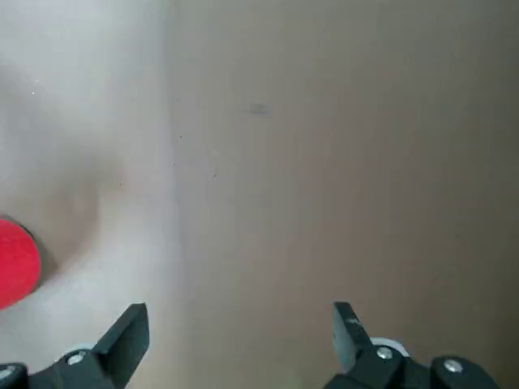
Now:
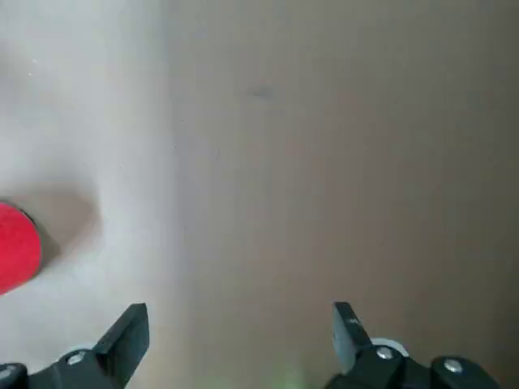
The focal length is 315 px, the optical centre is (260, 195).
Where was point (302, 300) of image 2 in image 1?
[300, 308]
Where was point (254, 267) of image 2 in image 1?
[252, 276]
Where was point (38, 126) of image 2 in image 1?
[38, 141]
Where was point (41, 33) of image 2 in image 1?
[41, 52]
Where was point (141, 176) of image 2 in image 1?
[139, 189]
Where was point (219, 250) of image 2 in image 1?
[217, 260]
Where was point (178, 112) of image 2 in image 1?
[174, 125]
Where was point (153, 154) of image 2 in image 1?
[151, 167]
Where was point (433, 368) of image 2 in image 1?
on the gripper
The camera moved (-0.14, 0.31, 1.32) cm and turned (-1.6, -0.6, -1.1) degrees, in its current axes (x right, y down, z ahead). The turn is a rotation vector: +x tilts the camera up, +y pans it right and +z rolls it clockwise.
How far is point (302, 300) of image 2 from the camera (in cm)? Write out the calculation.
In image 1: (300, 308)
Lens distortion: small
Corrected for the turn = (300, 308) rotated by (1.6, 0.6, 1.1) degrees = (301, 299)
Parallax in x = 301 - 302 = -1 px, too small to triangulate
Estimated depth ≈ 65.8 cm
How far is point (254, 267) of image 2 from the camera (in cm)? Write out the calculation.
In image 1: (252, 276)
Lens distortion: small
Corrected for the turn = (252, 276) rotated by (1.6, 0.6, 1.1) degrees = (254, 267)
Parallax in x = 254 - 254 = 0 px, too small to triangulate
Estimated depth ≈ 64.8 cm
